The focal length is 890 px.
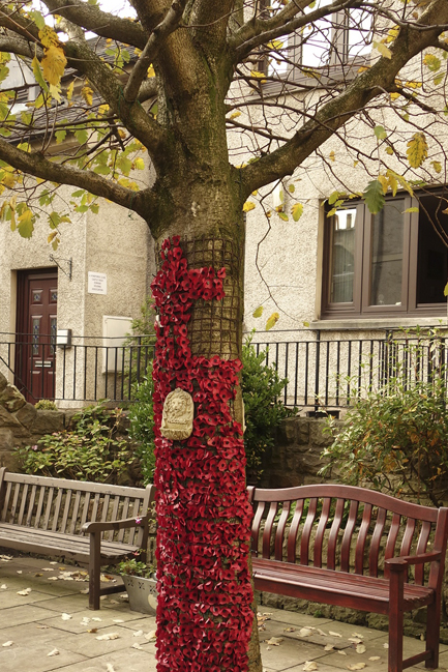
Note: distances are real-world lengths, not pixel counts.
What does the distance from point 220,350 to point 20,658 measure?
10.6 ft

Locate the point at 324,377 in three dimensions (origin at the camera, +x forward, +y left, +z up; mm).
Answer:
(11621, -1315, -550)

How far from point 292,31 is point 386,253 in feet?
24.5

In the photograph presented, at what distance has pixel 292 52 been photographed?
1198 centimetres

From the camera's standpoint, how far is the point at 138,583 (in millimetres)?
7252

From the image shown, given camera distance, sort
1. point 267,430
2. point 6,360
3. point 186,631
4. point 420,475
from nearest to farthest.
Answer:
point 186,631 → point 420,475 → point 267,430 → point 6,360

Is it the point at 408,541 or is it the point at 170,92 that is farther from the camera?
the point at 408,541

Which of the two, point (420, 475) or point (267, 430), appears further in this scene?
point (267, 430)

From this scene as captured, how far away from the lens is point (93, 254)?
45.6 feet

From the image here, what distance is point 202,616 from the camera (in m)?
3.63

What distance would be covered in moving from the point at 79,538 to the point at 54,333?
7.01 m

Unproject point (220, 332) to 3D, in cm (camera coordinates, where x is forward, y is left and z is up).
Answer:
(381, 1, 1)

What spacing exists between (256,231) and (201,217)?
29.9 ft

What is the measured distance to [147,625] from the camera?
681 cm

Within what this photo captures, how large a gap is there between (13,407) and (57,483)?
2.24 meters

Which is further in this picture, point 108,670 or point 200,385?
point 108,670

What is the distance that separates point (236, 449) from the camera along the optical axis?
3.75 m

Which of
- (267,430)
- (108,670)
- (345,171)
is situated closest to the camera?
(108,670)

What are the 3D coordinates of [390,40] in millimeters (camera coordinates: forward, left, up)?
(4364, -793, 1399)

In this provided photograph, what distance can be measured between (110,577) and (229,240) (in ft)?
17.0

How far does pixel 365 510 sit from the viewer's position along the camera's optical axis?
21.5 ft

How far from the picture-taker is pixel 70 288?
14010 millimetres

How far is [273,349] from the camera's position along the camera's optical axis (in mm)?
12458
